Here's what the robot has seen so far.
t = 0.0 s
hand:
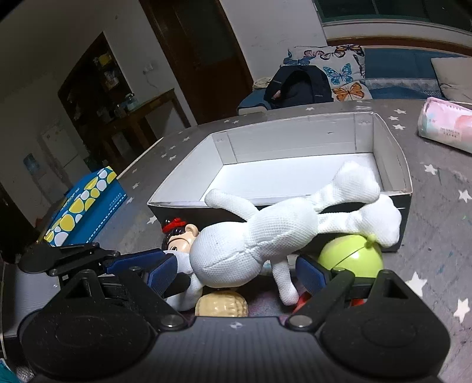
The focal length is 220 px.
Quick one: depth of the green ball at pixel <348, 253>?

The depth is 13 centimeters.

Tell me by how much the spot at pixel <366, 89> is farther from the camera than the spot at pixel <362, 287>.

Roughly 110 centimeters farther from the camera.

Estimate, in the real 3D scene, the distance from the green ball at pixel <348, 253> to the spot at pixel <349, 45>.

Approximately 178 centimeters.

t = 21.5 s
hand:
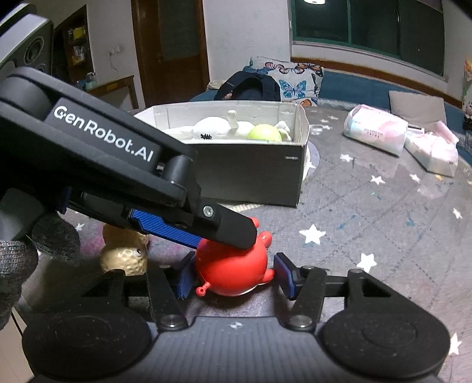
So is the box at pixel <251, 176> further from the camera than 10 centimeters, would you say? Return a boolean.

true

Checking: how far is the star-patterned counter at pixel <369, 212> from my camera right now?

Its depth is about 22 centimeters.

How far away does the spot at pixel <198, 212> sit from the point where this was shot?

Approximately 10 centimeters.

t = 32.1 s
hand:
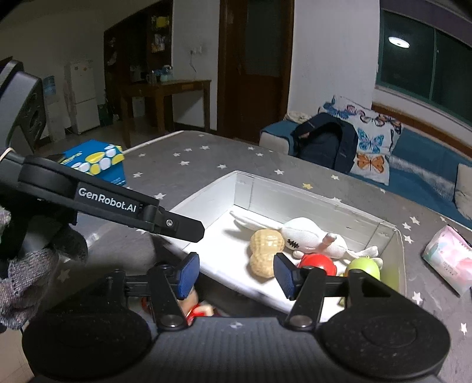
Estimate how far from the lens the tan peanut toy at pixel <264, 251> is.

The tan peanut toy at pixel <264, 251> sits about 26 centimeters away.

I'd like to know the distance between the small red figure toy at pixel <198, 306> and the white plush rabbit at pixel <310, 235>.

I'd say 17 centimeters.

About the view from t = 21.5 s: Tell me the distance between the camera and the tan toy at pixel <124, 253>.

Depth: 15 centimeters.

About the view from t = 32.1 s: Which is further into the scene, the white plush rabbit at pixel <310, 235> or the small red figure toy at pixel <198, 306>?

The white plush rabbit is deeper.

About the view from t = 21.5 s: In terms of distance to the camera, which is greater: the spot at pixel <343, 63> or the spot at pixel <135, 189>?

The spot at pixel <343, 63> is further away.

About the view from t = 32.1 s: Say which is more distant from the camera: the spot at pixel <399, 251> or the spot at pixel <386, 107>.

The spot at pixel <386, 107> lies farther out.

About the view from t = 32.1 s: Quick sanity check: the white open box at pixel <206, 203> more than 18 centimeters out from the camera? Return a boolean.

true

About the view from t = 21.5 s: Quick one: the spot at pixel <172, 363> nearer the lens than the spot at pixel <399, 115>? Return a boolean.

true

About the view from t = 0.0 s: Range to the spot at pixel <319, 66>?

The camera is 127 centimeters from the spot at pixel <319, 66>.

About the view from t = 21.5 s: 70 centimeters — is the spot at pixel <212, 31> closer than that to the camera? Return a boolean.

false

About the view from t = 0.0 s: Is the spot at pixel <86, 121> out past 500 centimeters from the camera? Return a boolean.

false

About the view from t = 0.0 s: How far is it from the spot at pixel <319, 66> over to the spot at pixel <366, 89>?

I'd say 37 centimeters.

